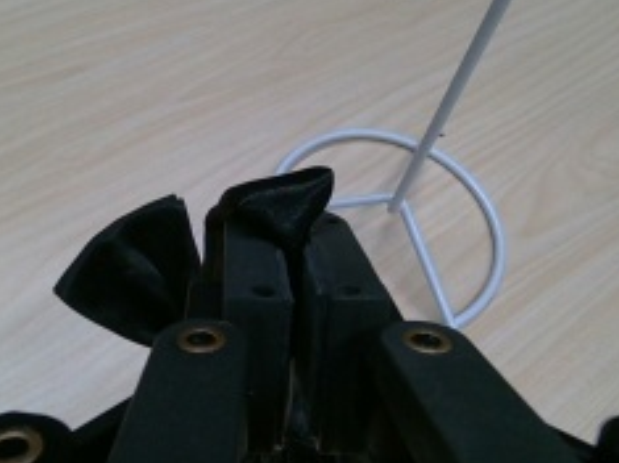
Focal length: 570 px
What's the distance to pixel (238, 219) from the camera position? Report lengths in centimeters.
10.9 centimeters

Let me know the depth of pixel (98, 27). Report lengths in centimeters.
37.7 centimeters

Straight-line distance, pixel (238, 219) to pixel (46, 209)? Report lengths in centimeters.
23.0 centimeters

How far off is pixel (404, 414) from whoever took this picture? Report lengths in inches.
2.7 inches

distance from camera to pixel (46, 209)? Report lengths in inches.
11.8 inches

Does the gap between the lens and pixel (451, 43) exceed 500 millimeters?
no

